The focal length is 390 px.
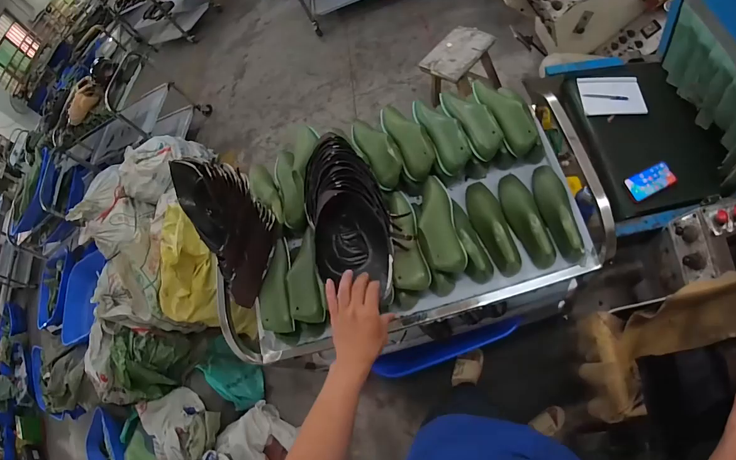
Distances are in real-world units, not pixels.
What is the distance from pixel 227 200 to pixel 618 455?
5.599 ft

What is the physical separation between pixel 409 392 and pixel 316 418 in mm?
1064

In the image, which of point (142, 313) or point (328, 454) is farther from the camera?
point (142, 313)

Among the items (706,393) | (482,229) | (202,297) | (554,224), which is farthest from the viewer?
(202,297)

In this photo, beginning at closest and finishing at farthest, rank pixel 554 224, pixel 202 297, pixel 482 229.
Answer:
pixel 554 224, pixel 482 229, pixel 202 297

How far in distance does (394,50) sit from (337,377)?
214.8 cm

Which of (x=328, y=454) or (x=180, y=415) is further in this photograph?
(x=180, y=415)

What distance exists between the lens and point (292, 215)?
3.189ft

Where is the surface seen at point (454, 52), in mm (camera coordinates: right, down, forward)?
(353, -799, 1568)

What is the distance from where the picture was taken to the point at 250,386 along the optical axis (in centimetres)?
168.5

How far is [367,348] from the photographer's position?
0.613m

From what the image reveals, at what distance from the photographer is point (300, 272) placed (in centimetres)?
90.1

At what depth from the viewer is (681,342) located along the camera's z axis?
0.666 metres

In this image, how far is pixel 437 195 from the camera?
2.882 feet

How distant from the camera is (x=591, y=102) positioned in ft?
3.358

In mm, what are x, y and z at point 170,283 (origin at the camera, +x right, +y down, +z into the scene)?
(-870, 207, 1521)

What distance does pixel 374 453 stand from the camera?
1.464 m

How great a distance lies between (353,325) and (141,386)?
5.499 feet

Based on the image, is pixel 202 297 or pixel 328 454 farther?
pixel 202 297

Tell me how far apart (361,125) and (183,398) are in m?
1.639

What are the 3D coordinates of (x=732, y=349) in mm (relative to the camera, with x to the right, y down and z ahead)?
(554, 178, 376)

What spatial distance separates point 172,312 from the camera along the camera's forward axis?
5.028 feet

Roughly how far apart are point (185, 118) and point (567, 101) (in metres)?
2.613
